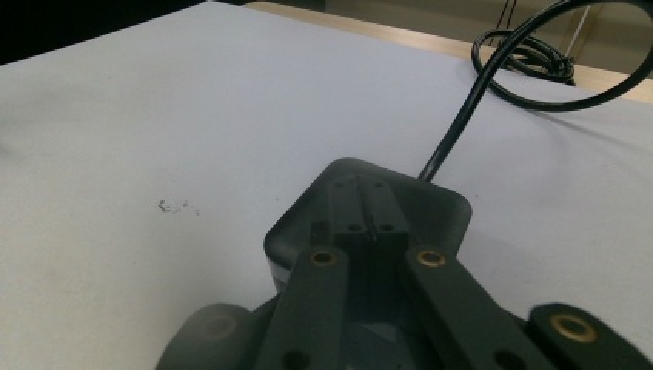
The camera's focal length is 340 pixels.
Point column 282, row 130 has a depth from the camera of 26 cm.
Point column 550, row 148 lies at roughly 23 cm from the camera.
Between point column 131, row 241 and point column 147, row 170, the one that comes first in depth is point column 131, row 241.
Of point column 633, row 322 and point column 388, row 333, the one sitting further away is point column 633, row 322.
Relative to the camera, point column 230, row 142 sits at a depth of 25 cm.
The distance from point column 633, row 322 to point column 131, row 241 is 25 cm.
